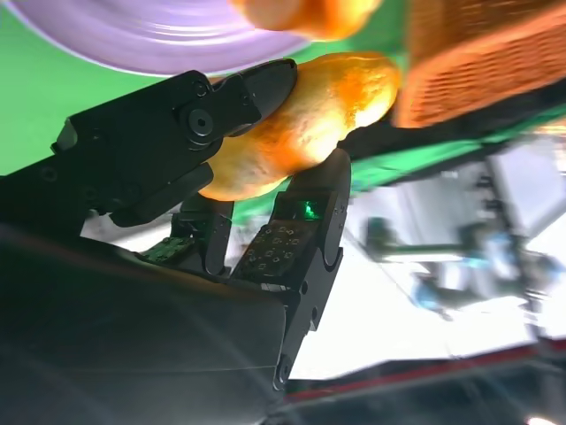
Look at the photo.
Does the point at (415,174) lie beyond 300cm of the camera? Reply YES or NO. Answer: NO.
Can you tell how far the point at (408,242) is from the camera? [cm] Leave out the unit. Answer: 185
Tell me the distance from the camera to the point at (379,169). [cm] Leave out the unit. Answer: 84
